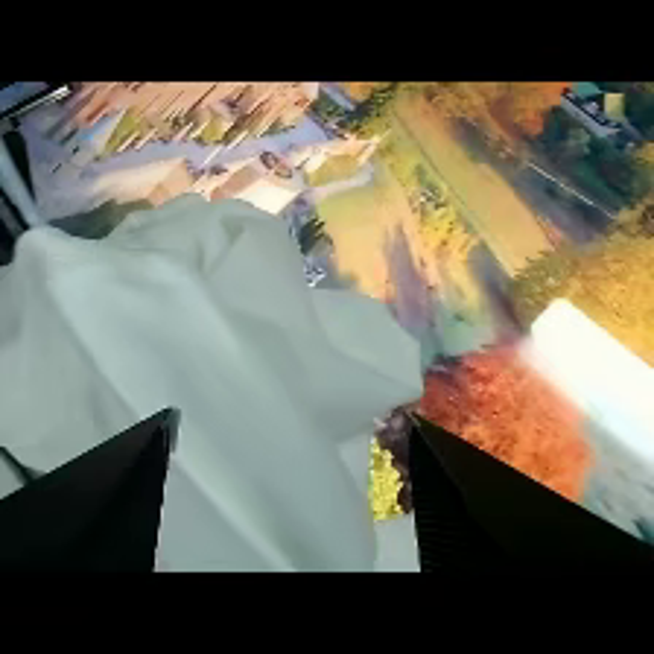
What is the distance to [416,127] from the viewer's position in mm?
570

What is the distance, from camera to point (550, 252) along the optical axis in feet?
1.71

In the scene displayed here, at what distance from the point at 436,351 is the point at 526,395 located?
0.07m

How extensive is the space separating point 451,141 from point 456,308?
150 millimetres

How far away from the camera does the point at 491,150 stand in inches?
21.80

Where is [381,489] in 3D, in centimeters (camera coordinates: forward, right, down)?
(48.5, 7.2, 9.4)

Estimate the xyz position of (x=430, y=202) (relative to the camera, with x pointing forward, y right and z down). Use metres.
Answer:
(0.548, 0.122, -0.129)

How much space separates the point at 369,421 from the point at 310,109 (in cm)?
28.8

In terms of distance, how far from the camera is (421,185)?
55.4 centimetres

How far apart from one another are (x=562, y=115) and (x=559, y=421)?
0.850ft

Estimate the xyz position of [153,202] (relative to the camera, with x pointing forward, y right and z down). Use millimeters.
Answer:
(589, -114, -139)

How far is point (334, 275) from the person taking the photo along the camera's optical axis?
54.1 cm

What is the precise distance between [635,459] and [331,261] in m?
0.27

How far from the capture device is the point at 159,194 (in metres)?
0.59

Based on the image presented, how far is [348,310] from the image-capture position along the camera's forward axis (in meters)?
0.52

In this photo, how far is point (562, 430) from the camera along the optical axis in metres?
0.48

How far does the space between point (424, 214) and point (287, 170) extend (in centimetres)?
12.5

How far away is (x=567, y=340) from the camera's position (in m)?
0.50
